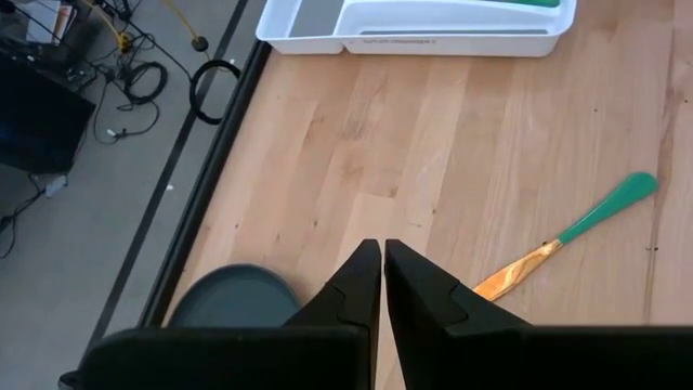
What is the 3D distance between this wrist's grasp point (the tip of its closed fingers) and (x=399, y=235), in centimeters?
27.5

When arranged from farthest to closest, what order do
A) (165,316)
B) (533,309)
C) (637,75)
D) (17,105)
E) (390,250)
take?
(17,105) → (165,316) → (637,75) → (533,309) → (390,250)

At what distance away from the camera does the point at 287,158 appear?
0.462 m

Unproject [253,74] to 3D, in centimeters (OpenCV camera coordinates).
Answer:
(-14.1, -18.4, 51.9)

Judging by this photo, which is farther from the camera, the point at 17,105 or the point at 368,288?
the point at 17,105

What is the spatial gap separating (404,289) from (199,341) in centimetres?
5.6

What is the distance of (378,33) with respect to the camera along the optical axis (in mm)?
469

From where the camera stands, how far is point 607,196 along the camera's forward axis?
0.325 m

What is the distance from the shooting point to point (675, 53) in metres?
0.346

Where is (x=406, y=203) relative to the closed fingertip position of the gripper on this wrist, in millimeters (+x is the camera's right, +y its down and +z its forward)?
(53, -14, 280)

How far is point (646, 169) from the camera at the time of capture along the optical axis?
32.2 cm

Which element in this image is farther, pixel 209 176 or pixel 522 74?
pixel 209 176

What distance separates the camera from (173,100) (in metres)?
1.897

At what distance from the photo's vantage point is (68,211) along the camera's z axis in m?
1.906

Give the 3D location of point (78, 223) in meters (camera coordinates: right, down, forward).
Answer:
(-1.440, 0.135, 1.847)

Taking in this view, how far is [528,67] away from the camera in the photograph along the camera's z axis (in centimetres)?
39.1

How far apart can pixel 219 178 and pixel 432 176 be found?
0.292 meters

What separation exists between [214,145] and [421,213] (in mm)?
304

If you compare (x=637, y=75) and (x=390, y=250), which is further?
(x=637, y=75)

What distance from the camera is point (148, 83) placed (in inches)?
79.23

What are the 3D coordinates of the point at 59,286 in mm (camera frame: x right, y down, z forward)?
(-1464, 445, 1751)

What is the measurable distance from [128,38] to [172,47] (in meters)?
0.426

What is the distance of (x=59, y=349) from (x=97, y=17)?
214.9cm

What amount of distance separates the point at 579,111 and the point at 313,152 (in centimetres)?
30.0

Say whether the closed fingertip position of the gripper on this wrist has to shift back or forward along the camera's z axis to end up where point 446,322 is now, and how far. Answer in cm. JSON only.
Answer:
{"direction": "back", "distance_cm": 5.0}

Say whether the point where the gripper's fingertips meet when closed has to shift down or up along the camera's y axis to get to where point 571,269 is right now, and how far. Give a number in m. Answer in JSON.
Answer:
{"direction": "down", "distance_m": 0.046}

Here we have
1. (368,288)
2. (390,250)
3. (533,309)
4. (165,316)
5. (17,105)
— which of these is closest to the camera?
(368,288)
